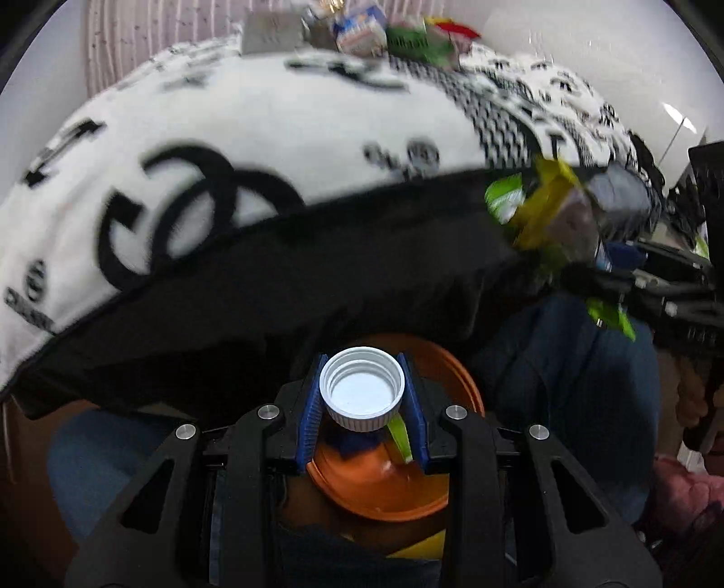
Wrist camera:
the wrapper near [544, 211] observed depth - 0.10 metres
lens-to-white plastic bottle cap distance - 0.10 metres
